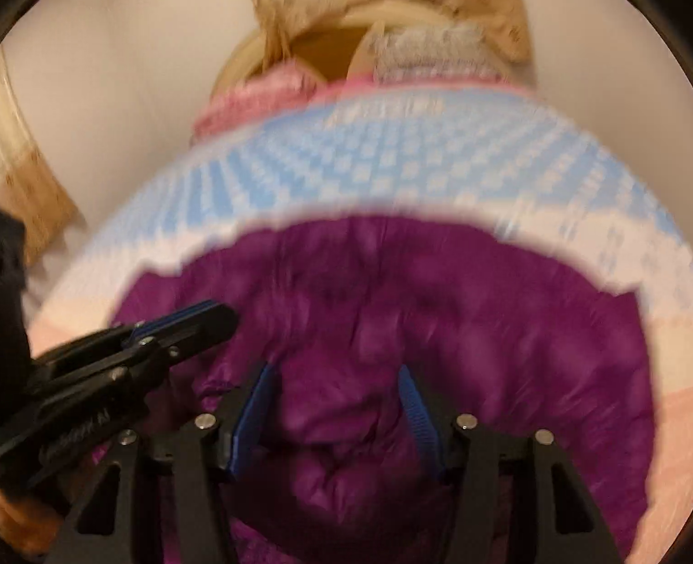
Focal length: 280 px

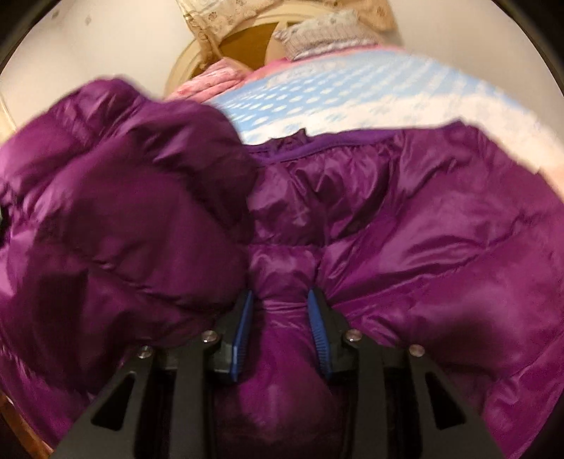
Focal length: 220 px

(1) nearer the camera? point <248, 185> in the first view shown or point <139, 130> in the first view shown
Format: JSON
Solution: {"estimate": "point <248, 185> in the first view shown"}
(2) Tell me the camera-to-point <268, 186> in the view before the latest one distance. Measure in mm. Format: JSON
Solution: {"estimate_mm": 410}
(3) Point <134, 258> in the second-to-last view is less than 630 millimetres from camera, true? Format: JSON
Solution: {"estimate": true}
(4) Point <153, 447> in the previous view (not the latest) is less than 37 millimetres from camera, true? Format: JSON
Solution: {"estimate": false}
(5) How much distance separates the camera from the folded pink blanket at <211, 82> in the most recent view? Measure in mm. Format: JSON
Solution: {"estimate_mm": 912}
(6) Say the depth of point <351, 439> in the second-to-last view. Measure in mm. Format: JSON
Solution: {"estimate_mm": 104}
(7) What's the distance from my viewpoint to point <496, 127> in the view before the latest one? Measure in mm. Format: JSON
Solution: {"estimate_mm": 419}
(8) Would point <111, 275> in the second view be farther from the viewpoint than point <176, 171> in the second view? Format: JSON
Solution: {"estimate": false}
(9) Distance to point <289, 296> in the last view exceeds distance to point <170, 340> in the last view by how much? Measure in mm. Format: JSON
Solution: {"estimate_mm": 35}
